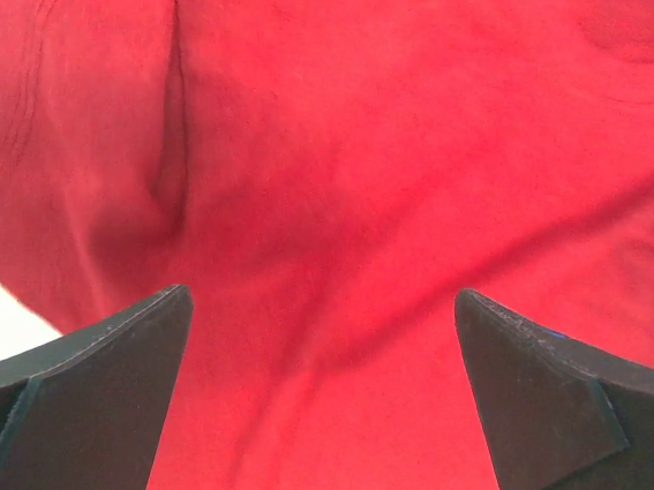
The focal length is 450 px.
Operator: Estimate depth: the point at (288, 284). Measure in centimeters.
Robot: 22.1
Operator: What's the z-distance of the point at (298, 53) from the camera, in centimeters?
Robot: 20.0
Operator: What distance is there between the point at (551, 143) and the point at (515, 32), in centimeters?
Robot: 5.7
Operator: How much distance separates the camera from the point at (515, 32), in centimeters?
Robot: 21.3
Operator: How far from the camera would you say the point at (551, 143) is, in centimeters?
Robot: 22.8
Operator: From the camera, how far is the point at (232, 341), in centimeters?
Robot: 22.2
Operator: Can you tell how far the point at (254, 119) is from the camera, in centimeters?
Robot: 20.2
